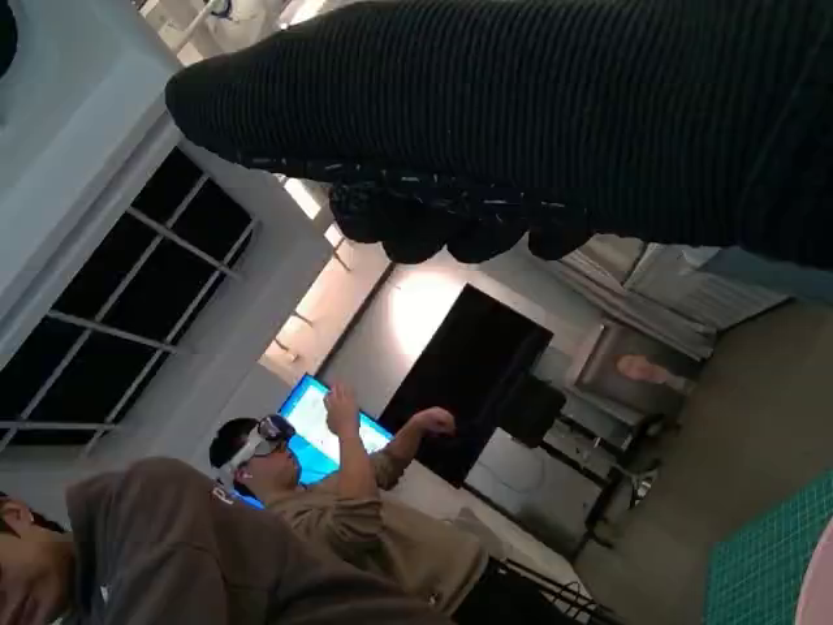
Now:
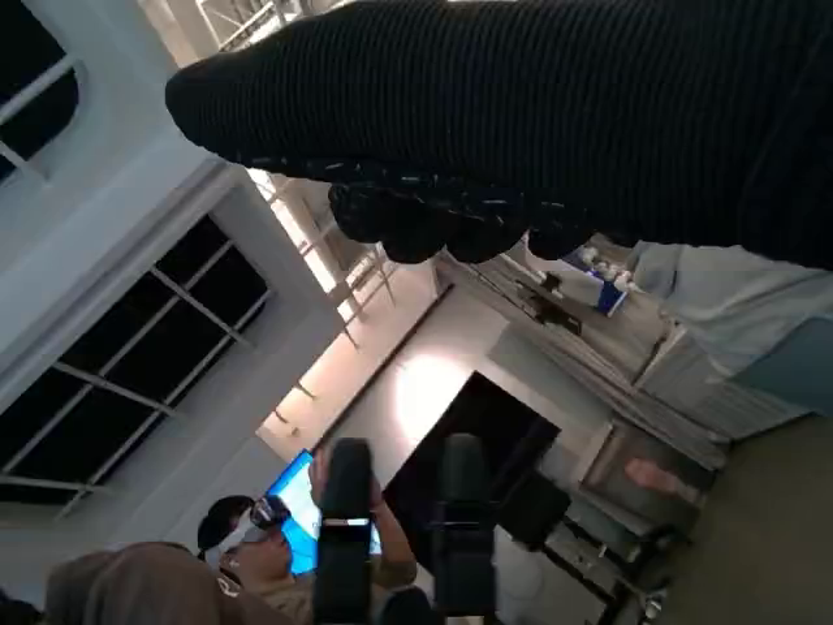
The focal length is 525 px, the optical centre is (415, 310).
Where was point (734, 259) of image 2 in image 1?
hidden
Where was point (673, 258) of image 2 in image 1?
hidden
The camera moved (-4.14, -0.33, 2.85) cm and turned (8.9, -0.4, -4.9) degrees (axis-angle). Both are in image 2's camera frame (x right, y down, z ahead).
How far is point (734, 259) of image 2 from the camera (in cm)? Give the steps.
Match in image 1: hidden, so can't triangulate
Depth ≈ 97.1 cm
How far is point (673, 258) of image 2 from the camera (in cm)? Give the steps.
Match in image 1: hidden, so can't triangulate
Depth ≈ 110.1 cm
